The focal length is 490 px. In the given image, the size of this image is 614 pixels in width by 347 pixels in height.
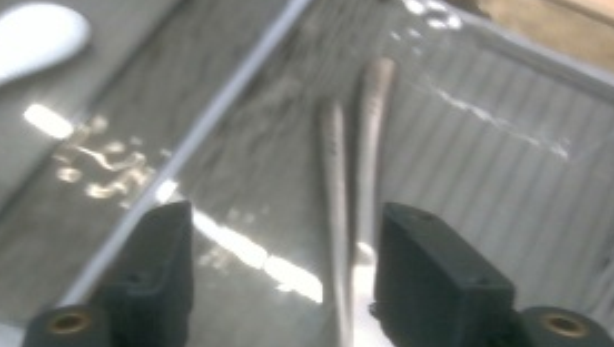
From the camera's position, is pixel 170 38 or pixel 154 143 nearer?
pixel 170 38

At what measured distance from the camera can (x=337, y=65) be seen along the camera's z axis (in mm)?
257

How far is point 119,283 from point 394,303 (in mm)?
52

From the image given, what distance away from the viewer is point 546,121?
25.6 centimetres

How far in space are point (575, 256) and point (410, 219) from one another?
167 mm

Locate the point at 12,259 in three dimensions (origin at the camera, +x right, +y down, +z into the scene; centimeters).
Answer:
(-9.8, 2.8, 14.9)

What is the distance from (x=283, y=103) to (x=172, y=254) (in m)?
0.174

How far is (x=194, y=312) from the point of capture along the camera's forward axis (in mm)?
200

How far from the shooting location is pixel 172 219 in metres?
0.091

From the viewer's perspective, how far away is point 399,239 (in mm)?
92

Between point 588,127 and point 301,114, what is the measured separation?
139mm

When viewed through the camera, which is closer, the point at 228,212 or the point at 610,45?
the point at 228,212

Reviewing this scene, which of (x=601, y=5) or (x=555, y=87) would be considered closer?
(x=601, y=5)

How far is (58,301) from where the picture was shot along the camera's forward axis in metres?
0.193

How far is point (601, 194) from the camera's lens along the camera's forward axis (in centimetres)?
24.1

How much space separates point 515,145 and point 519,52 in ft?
0.180

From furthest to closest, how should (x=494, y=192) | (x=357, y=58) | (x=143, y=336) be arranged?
1. (x=357, y=58)
2. (x=494, y=192)
3. (x=143, y=336)

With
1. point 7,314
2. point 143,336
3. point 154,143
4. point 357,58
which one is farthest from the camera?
point 357,58

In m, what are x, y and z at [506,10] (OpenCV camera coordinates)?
(0.099, -0.082, 0.266)

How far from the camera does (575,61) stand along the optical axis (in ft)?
0.879

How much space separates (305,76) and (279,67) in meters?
0.015

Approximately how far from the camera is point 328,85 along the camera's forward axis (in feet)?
0.825

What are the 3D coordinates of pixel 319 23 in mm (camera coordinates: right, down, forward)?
(5, -80, 268)
